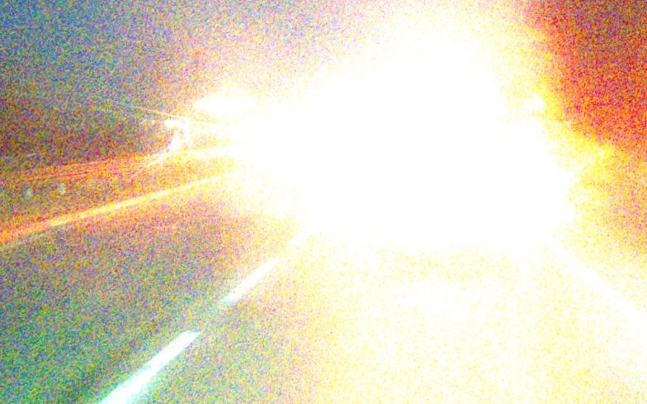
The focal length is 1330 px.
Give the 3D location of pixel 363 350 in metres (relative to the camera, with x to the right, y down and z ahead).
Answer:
(0.27, 0.94, 8.89)

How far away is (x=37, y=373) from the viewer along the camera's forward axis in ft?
27.2

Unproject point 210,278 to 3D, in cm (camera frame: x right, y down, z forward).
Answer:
(-108, 70, 1325)

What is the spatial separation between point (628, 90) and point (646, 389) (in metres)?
50.2

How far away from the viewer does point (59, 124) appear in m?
62.7

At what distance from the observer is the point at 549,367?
831 centimetres

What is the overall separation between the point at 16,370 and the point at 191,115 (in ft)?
86.0

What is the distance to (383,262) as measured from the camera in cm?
1452

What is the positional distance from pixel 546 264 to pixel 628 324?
13.5ft

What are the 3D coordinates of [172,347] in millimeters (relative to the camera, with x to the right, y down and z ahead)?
(-999, 927, 9210)

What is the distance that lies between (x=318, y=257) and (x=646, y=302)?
467cm

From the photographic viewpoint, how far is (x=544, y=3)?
69842mm

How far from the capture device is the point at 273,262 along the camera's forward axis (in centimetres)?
1446

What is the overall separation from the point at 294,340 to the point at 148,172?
21.8 meters

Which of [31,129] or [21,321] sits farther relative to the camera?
[31,129]

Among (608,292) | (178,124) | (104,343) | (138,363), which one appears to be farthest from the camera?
(178,124)

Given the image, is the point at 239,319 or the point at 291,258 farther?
the point at 291,258

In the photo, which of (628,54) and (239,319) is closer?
(239,319)

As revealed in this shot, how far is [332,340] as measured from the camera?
934 centimetres

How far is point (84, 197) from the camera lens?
74.5ft

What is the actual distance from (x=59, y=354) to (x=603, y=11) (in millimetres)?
49551

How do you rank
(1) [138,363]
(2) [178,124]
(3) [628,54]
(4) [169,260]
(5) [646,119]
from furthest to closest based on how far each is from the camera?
(3) [628,54]
(5) [646,119]
(2) [178,124]
(4) [169,260]
(1) [138,363]

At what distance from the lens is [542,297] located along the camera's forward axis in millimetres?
11743
